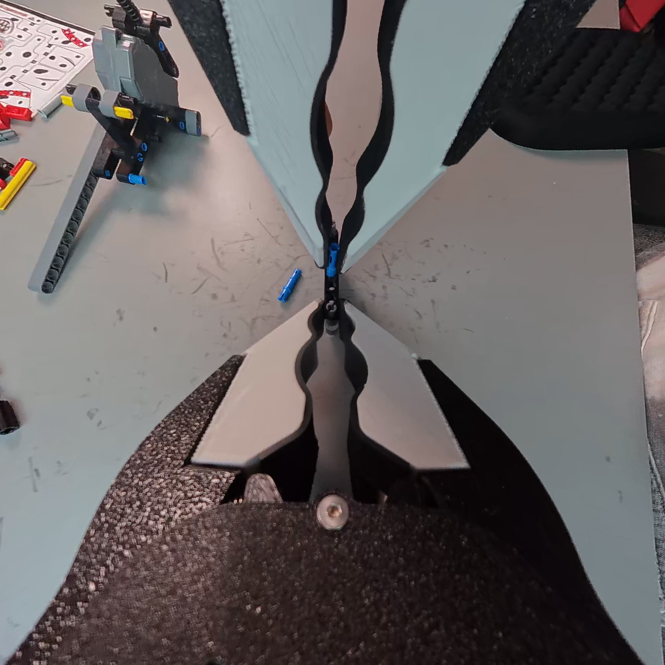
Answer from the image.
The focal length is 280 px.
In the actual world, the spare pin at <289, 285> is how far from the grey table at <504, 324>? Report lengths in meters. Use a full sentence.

distance from the spare pin at <289, 285> to the grey table at <504, 324> is roughly 0.138 meters

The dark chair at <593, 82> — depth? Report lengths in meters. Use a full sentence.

The dark chair at <593, 82> is at a depth of 0.227 meters.

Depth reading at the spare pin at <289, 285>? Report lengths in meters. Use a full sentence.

The depth of the spare pin at <289, 285> is 0.173 meters.

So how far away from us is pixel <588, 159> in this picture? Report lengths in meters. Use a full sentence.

The distance from the camera to pixel <588, 159> comes out to 0.227 meters.

